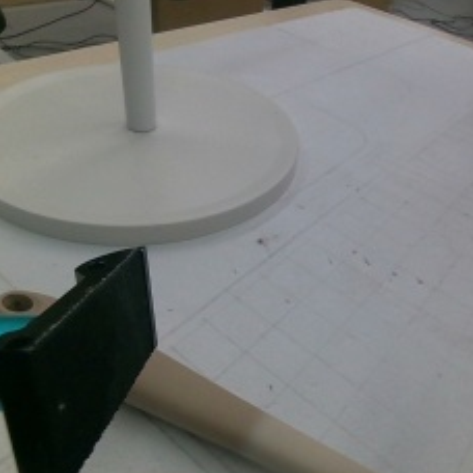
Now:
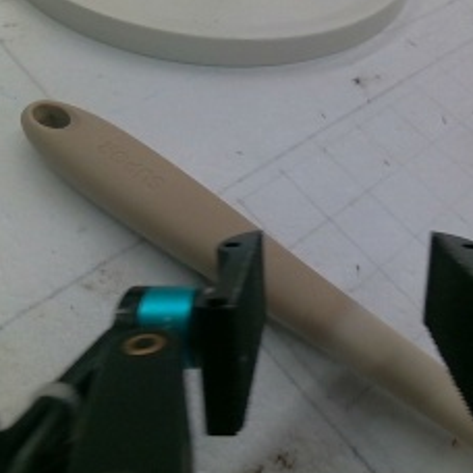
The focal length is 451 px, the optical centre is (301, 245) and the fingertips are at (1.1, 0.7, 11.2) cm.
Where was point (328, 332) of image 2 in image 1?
[246, 440]
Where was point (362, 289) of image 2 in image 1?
[275, 404]
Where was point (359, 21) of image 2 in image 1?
[257, 198]
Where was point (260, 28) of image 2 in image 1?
[180, 213]
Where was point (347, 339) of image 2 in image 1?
[262, 443]
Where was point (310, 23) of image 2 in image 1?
[218, 204]
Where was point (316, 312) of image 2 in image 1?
[236, 426]
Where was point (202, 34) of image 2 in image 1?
[135, 223]
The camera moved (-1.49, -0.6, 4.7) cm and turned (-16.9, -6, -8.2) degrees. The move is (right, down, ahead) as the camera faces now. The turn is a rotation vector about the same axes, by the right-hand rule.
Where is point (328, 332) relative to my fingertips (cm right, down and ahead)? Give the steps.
Same point in image 1: (246, 440)
Lens distortion: small
Corrected for the turn = (246, 440) rotated by (16.9, 6, 8.2) degrees = (280, 290)
Shift in x = 280 - 328 = -48 px
Pixels from centre = 280 - 301 = -21 px
Depth = (focal length * move right - pixels from centre * move ahead) / shift = (451 * (-1.49) - (-21) * 4.7) / (-48) = (-671.99 - (-98.7)) / (-48) = -573.29 / (-48) = 11.9 cm
Right of the camera = (x - centre x) * depth / focal length = (328 - 301) * 11.9 / 451 = 0.7 cm
Down from the camera = (y - centre y) * depth / focal length = (332 - 245) * 11.9 / 451 = 2.3 cm
From the fingertips = (right, down, depth) - fingertips = (0.7, 2.3, 11.9) - (1.1, 0.7, 11.2) = (-0.4, 1.6, 0.7) cm
Would the fingertips close on that exact spot? maybe
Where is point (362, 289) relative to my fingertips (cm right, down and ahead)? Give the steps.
Same point in image 1: (275, 404)
Lens distortion: small
Corrected for the turn = (275, 404) rotated by (16.9, 6, 8.2) degrees = (311, 263)
Shift in x = 311 - 362 = -51 px
Pixels from centre = 311 - 301 = 10 px
Depth = (focal length * move right - pixels from centre * move ahead) / shift = (451 * (-1.49) - 10 * 4.7) / (-51) = (-671.99 - 47) / (-51) = -718.99 / (-51) = 14.1 cm
Right of the camera = (x - centre x) * depth / focal length = (362 - 301) * 14.1 / 451 = 1.9 cm
Down from the camera = (y - centre y) * depth / focal length = (289 - 245) * 14.1 / 451 = 1.4 cm
From the fingertips = (right, down, depth) - fingertips = (1.9, 1.4, 14.1) - (1.1, 0.7, 11.2) = (0.8, 0.7, 2.9) cm
Would the fingertips close on that exact spot? no
